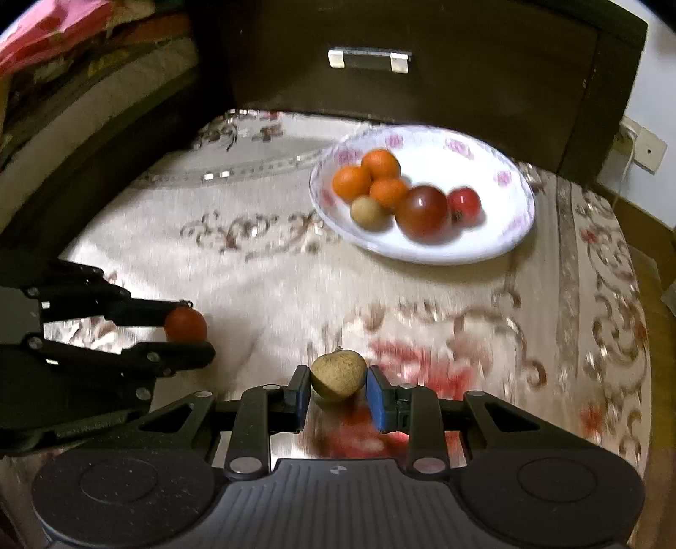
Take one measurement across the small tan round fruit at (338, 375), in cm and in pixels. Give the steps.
True size ≈ 2.2 cm
Edges: (330, 353), (348, 399)
Size in pixels = √((348 - 330)² + (399 - 353)²) = 49 px
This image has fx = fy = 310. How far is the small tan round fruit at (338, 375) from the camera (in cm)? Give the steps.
Distance = focal length × true size / size in pixels = 310 × 2.2 / 49 = 13.9 cm
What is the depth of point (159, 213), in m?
0.279
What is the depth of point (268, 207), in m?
0.269
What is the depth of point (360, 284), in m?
0.213
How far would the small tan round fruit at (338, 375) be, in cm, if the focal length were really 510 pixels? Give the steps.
Distance = focal length × true size / size in pixels = 510 × 2.2 / 49 = 22.9 cm
